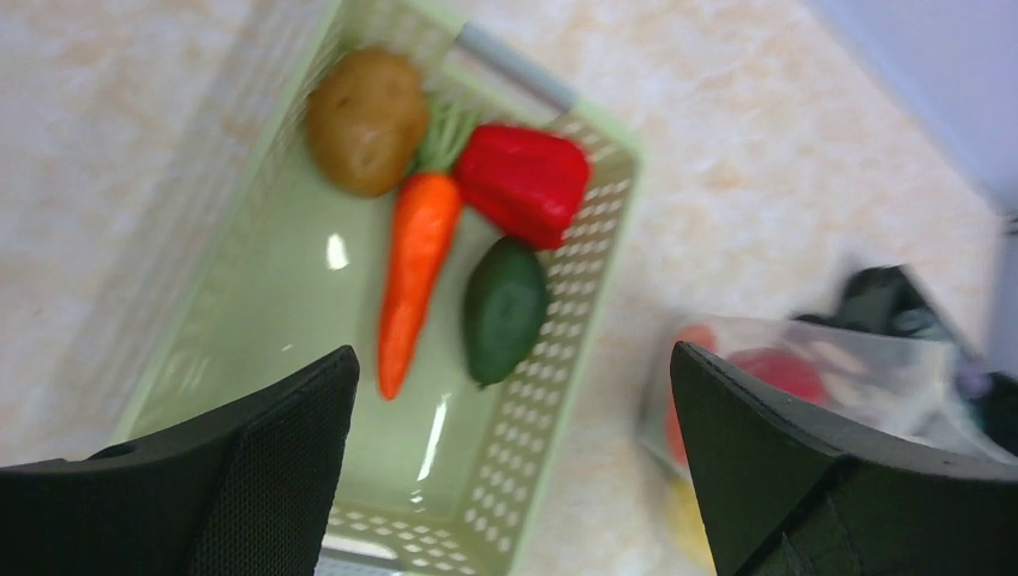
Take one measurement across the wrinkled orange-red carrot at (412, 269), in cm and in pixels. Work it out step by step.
Real size ≈ 14.0 cm
Endpoints: (381, 394), (437, 173)
Size in pixels = √((437 − 381)² + (394 − 173)²) = 228 px
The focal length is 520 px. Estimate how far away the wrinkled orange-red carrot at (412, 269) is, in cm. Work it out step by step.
Distance = focal length × real size ÷ size in pixels = 520 × 14.0 ÷ 228 = 31.9 cm
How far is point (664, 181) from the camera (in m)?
0.459
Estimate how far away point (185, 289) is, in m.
0.294
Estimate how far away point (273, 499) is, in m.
0.095
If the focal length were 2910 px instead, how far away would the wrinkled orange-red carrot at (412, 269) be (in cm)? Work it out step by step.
Distance = focal length × real size ÷ size in pixels = 2910 × 14.0 ÷ 228 = 178.7 cm
